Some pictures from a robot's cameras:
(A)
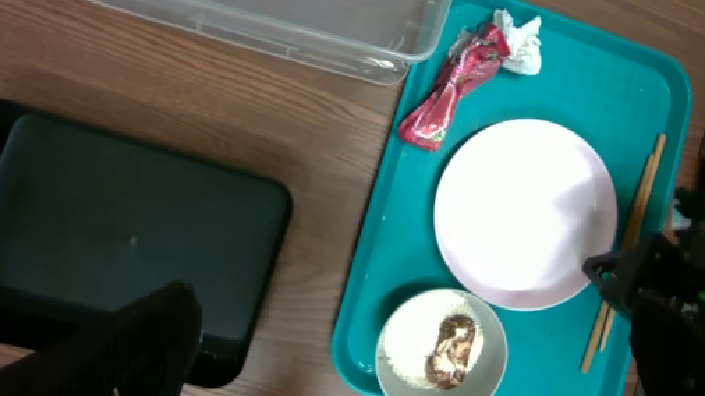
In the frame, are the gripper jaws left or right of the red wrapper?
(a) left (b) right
a
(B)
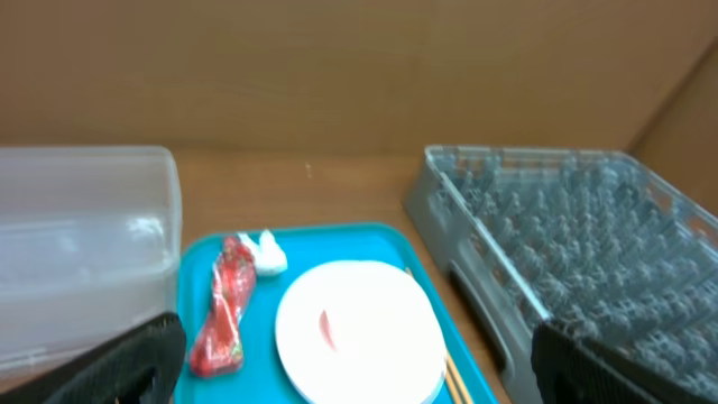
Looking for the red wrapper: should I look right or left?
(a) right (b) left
b
